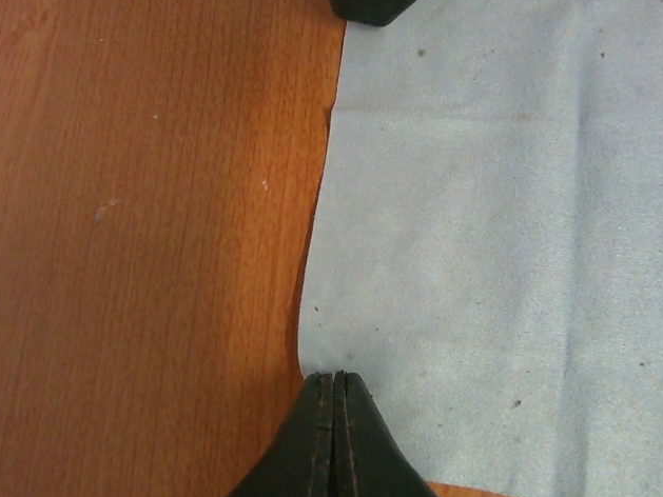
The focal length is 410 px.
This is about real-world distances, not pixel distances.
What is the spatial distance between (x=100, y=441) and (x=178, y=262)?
0.050 metres

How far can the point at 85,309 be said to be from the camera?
0.111m

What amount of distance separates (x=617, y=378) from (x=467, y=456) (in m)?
0.037

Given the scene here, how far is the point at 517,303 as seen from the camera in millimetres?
96

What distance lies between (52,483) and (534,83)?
0.161 metres

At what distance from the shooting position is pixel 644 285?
9.4 centimetres

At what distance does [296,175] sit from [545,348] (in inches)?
2.88

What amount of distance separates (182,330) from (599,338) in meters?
0.100

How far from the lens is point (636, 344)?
92mm

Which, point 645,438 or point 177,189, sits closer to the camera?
point 645,438

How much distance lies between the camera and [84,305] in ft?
0.363

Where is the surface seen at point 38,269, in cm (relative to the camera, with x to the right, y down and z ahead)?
(-8.3, 0.6, 11.4)

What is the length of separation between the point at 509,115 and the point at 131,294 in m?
0.109

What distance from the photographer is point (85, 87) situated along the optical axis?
12.2 centimetres

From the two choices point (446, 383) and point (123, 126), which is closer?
point (446, 383)

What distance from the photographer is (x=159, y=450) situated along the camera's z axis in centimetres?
10.2

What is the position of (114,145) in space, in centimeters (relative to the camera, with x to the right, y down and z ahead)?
(-6.3, -3.0, 11.7)

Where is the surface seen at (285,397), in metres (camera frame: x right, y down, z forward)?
(-0.011, 0.036, 0.100)

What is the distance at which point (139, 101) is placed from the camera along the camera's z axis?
0.118 m

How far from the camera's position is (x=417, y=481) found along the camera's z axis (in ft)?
0.179
